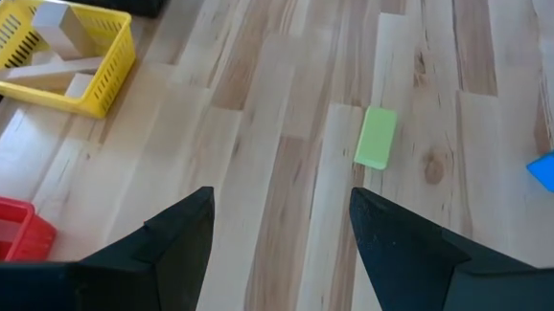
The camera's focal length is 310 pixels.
(1) Scanning sideways across the image, starting from which edge, right or left, would the yellow bin at [1, 45] turn up later?
Solution: right
(2) Suppose two grippers wait at opposite side edges of the image. Which one, left or right, has the longer reach to the green block at [371, 151]?
Solution: left
